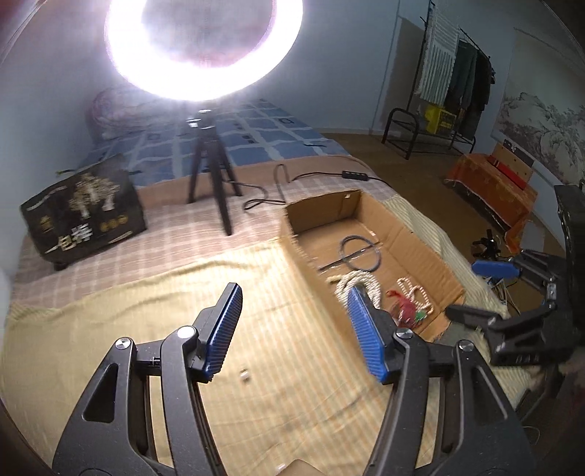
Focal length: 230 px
[request] is the box seen at 329,209 closer than 0.16 m to the camera
Answer "N/A" if you can't see it.
[reply] no
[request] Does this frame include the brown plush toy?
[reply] no
[request] How far away from the viewer does the spot at pixel 114,138 sit? (Unit: m)
[reply] I'd estimate 0.719 m.
